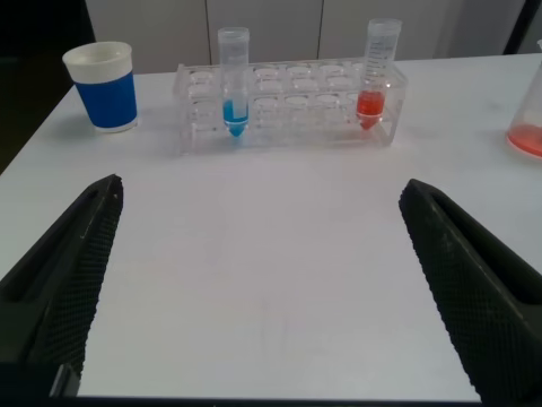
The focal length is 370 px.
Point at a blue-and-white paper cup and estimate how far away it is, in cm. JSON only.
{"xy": [99, 63], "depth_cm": 39.5}
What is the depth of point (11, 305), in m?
0.071
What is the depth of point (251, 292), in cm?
27.0
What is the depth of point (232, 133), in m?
0.406
